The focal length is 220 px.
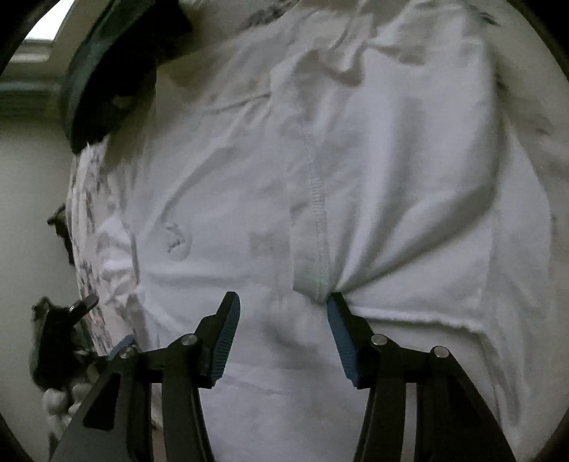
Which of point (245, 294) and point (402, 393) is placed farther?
point (245, 294)

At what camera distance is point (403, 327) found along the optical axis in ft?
0.309

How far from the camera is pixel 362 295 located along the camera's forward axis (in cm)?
10.4

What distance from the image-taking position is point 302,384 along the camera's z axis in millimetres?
133

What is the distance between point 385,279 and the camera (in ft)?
0.331

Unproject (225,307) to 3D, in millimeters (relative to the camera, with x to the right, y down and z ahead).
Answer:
(-28, 31, 100)

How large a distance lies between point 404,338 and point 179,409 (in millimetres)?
106

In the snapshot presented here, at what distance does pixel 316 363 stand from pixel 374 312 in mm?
57

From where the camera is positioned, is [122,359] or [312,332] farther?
[312,332]

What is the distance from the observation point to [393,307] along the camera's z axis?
0.095 metres

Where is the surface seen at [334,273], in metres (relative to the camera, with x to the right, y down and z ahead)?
(0.027, 0.016, 0.112)

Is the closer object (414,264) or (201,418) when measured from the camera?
(201,418)

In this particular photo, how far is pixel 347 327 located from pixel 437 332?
55 mm

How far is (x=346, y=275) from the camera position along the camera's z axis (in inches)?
4.26

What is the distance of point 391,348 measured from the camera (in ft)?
0.220

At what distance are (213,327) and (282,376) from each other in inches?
3.52

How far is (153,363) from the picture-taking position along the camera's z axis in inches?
2.42

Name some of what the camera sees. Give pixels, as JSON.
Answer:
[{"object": "stitched hem", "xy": [317, 199]}, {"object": "folded-over sleeve", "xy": [409, 199]}]
